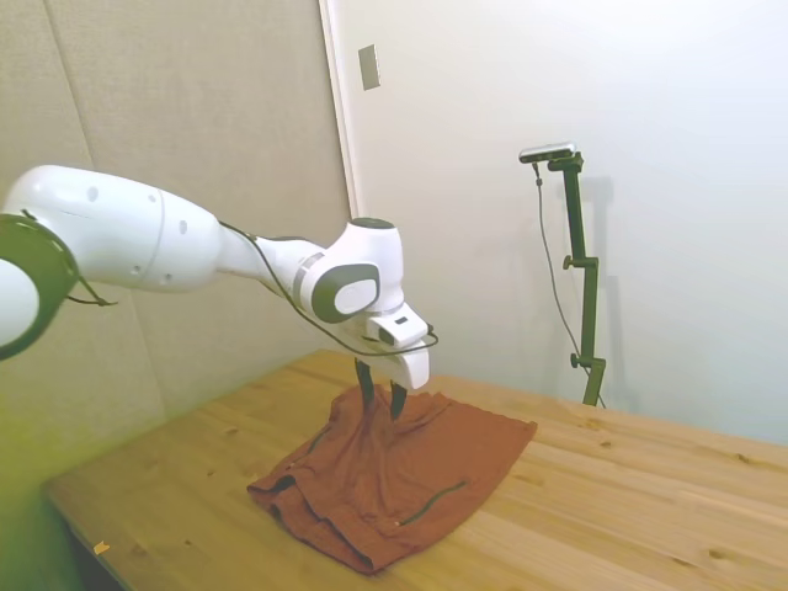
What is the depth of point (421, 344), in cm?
73.7
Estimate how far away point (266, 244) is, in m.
0.694
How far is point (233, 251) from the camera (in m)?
0.646
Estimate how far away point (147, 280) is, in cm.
47.6
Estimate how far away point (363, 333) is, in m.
0.749
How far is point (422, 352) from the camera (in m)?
0.736
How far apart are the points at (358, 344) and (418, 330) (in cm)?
13.5
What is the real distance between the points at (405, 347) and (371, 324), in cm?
6.3
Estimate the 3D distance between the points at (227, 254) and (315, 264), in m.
0.116
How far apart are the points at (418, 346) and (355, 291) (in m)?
0.143
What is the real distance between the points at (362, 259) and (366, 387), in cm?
28.9
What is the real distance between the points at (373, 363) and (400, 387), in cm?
5.9
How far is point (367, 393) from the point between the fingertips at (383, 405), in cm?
3.7
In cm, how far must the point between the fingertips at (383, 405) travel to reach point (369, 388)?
4.0
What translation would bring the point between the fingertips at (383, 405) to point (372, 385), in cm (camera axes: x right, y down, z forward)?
-2.0, -3.2, 1.5
